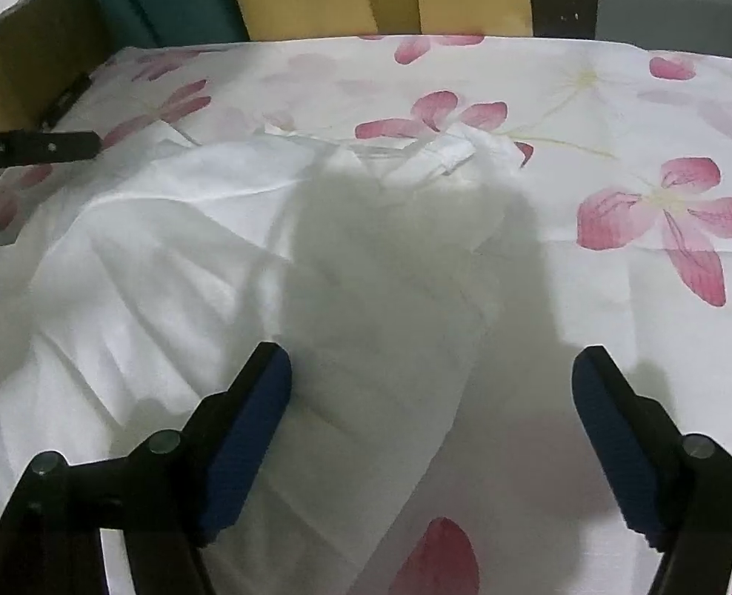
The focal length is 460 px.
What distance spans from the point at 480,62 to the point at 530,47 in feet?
0.16

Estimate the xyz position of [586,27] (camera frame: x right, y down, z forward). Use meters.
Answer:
(0.196, -0.243, 0.325)

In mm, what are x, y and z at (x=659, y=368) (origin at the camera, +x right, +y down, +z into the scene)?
(96, 27, 129)

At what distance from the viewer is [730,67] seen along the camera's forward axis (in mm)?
233

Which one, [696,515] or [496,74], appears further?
[496,74]

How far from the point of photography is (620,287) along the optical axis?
15.3 centimetres

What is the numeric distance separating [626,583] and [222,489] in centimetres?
10.9

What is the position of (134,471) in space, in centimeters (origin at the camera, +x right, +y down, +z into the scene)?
(-4.3, 3.3, 7.3)

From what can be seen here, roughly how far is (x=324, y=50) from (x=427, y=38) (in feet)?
0.28

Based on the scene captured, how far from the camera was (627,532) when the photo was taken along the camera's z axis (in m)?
0.10

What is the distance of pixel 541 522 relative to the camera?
11.6 cm

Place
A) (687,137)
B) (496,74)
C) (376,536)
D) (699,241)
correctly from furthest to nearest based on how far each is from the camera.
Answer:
(496,74) → (687,137) → (699,241) → (376,536)

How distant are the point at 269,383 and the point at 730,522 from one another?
0.335 ft

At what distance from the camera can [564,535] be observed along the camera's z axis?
11.1cm

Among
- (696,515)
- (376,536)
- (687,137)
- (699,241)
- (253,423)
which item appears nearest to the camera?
(696,515)

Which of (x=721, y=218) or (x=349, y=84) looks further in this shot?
(x=349, y=84)

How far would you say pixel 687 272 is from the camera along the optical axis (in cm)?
14.8

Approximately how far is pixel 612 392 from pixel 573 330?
2.48 inches

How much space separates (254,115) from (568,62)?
0.22 metres

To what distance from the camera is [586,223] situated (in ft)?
0.58

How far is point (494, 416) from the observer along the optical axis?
140 mm

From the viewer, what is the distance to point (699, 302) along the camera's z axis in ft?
0.46

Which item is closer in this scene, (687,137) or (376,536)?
(376,536)
